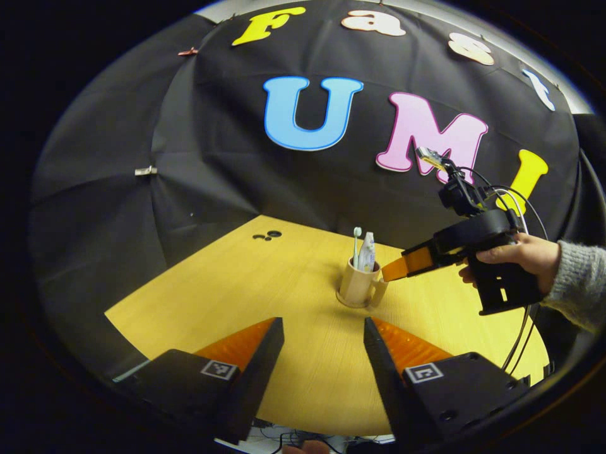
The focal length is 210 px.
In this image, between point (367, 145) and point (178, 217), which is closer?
point (367, 145)

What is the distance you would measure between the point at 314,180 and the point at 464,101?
2.120ft

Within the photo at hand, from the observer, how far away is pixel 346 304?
0.430 m

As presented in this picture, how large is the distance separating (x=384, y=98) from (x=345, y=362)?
0.778 meters

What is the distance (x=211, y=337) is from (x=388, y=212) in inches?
26.26

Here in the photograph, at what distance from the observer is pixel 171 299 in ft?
1.181

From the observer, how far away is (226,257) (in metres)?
0.556

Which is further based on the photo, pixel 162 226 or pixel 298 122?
pixel 162 226

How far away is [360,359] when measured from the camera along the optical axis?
28.5cm

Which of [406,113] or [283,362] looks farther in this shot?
[406,113]

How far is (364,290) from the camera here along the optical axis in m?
0.419

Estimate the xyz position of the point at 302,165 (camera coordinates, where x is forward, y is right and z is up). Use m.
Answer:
(0.672, -0.005, 0.242)

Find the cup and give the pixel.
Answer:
(358, 288)

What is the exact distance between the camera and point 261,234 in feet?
2.352

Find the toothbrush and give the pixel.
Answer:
(356, 243)

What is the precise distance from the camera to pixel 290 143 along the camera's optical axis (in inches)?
24.66

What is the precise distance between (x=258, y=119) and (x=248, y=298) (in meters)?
0.638

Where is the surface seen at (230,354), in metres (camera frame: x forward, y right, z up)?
(0.090, -0.045, -0.083)

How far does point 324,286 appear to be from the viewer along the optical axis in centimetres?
49.2
